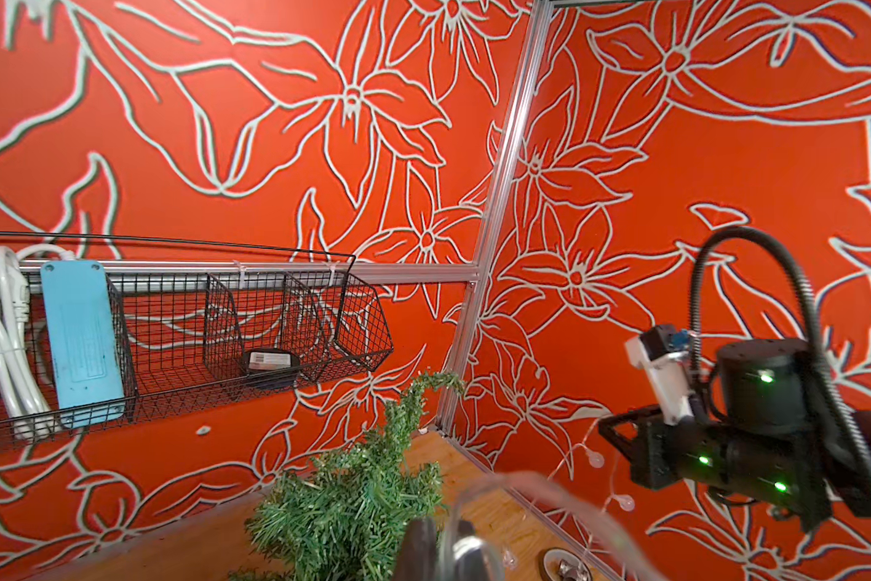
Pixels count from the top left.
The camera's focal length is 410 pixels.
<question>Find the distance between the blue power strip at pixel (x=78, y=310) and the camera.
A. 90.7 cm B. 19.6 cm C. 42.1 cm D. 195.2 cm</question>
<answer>C.</answer>
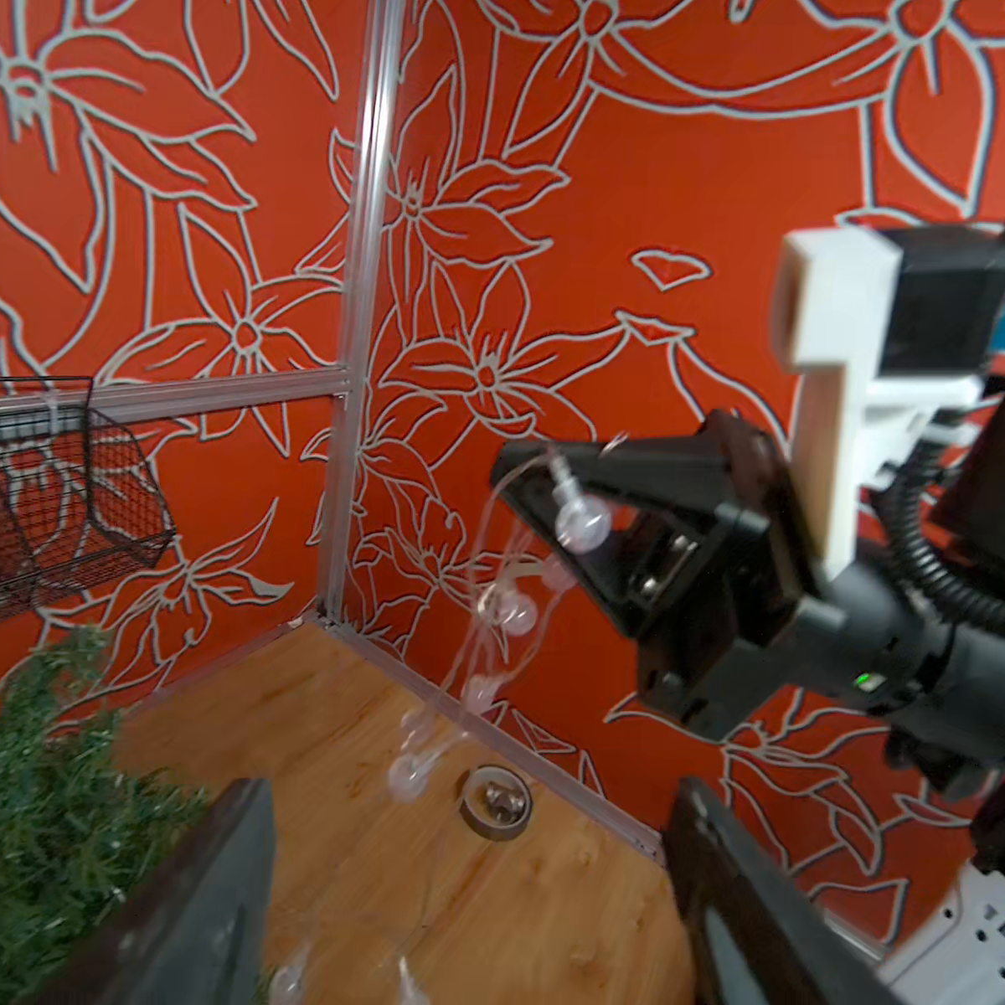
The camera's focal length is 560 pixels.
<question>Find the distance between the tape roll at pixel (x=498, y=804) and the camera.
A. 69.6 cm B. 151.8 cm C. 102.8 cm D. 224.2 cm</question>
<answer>A.</answer>
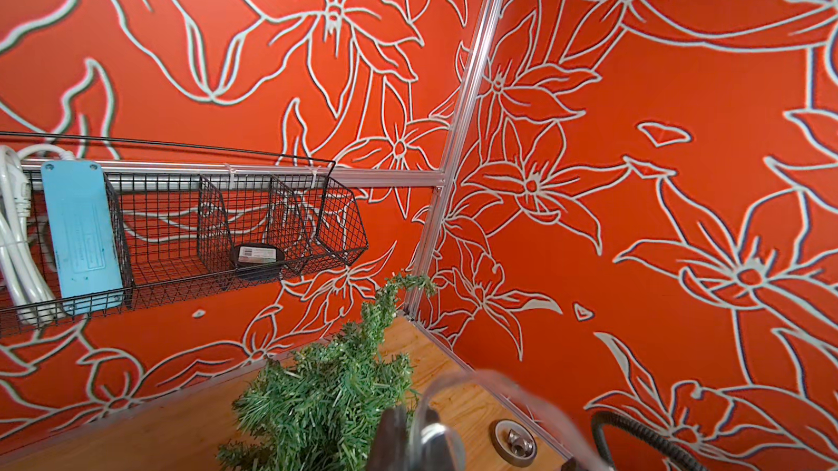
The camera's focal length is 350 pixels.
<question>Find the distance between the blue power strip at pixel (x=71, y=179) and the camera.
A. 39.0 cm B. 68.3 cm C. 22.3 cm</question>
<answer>A.</answer>
